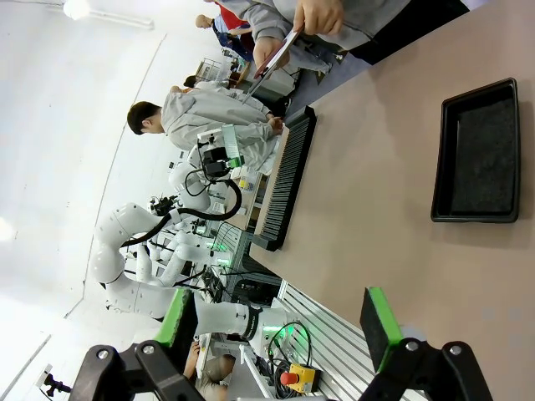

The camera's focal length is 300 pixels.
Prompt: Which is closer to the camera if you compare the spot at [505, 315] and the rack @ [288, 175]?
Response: The spot at [505, 315].

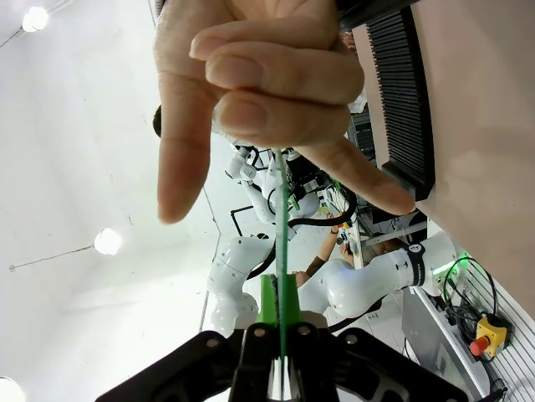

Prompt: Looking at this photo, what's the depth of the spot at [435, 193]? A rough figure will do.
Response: About 55 centimeters.

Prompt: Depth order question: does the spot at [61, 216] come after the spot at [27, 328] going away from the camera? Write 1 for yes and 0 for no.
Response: 1

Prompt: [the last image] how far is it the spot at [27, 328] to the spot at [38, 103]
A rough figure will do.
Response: About 373 centimeters.

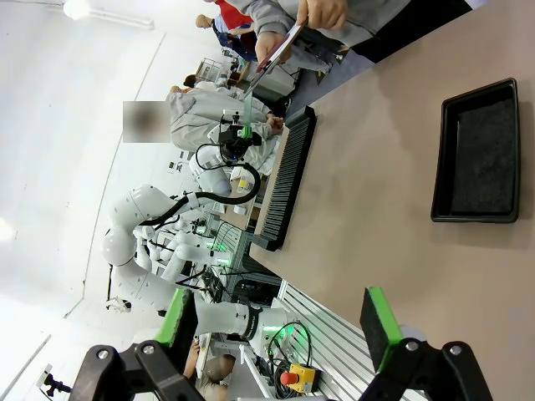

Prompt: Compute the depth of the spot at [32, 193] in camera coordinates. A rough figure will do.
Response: About 403 centimeters.

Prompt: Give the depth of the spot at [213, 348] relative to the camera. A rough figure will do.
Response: About 209 centimeters.

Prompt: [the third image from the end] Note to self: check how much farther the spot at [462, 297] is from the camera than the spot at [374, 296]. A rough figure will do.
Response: About 19 centimeters.

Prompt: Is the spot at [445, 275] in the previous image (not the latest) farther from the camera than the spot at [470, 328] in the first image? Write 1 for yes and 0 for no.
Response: 1

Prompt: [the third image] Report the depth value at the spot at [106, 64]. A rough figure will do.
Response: About 431 centimeters.

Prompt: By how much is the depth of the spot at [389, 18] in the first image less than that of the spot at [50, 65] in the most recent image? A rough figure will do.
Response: 325 centimeters.

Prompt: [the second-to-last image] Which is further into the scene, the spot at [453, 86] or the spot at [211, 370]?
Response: The spot at [453, 86].

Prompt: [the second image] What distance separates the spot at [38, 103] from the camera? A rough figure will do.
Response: About 390 centimeters.

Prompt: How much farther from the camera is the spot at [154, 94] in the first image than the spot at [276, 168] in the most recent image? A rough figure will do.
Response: 354 centimeters.

